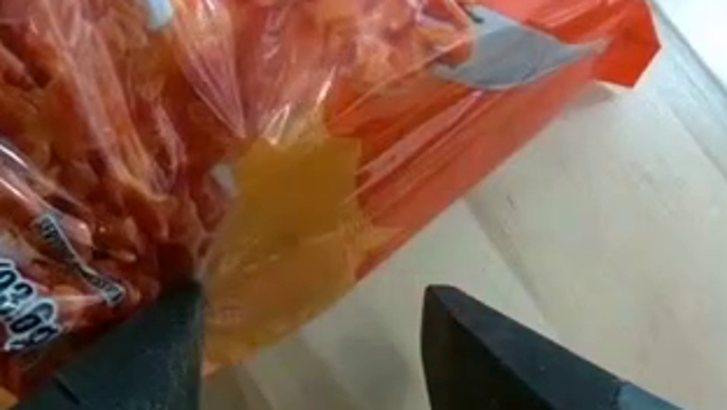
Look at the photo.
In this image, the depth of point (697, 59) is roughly 5.5 in.
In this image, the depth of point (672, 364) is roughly 4.8 in.
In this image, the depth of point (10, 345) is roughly 3.1 in.
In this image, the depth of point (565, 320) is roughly 4.7 in.
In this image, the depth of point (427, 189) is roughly 4.1 in.
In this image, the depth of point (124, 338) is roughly 3.3 in.
